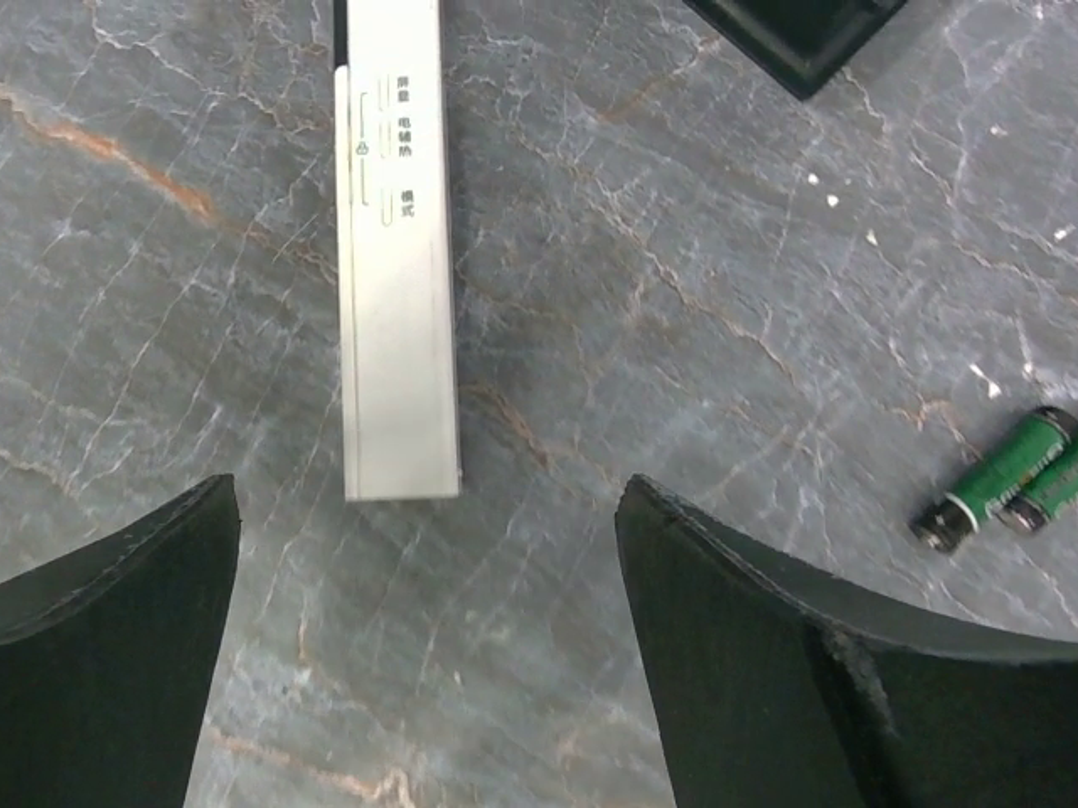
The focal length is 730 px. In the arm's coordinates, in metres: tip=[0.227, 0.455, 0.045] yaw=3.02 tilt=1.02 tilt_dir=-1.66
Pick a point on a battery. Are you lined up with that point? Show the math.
Battery: at (1031, 445)
Going straight down, the gripper lands at: (430, 488)
Offset right in the picture ≈ 0.139 m
Offset up in the picture ≈ 0.011 m
Picture right, in the arm's axes = (cos(yaw), sin(yaw)) = (cos(3.02), sin(3.02)) = (-0.993, 0.121)
Picture up, in the arm's axes = (-sin(yaw), cos(yaw)) = (-0.121, -0.993)
Move = offset right × picture right + offset up × picture up = 0.139 × (-0.993, 0.121) + 0.011 × (-0.121, -0.993) = (-0.139, 0.006) m
Target = tip + move = (0.227, 0.455) + (-0.139, 0.006) = (0.088, 0.461) m
Distance to move = √((-0.139)² + 0.006²) = 0.139 m
Lined up (within 0.02 m)? 0.139 ≥ 0.02, so no
